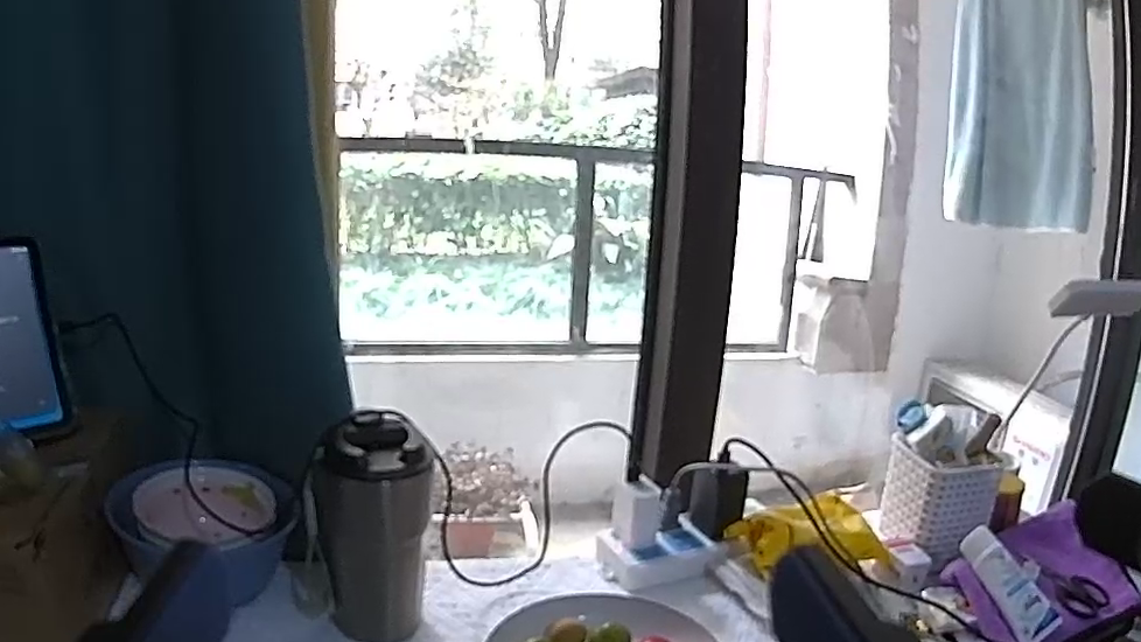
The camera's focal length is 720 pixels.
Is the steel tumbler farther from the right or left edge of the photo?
Right
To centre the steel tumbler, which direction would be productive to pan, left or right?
Left
